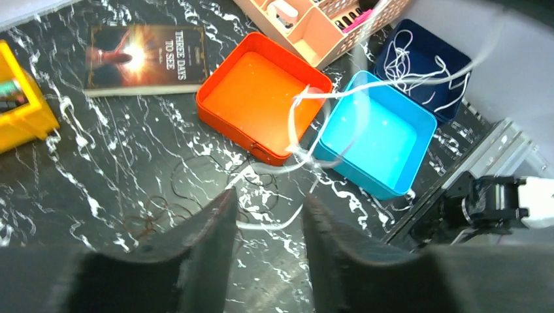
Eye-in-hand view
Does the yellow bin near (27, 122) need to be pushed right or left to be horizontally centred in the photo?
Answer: right
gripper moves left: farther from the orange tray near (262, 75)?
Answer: No.
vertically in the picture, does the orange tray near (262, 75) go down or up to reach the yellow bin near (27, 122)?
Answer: down
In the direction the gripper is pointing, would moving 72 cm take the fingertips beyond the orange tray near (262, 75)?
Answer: Yes.
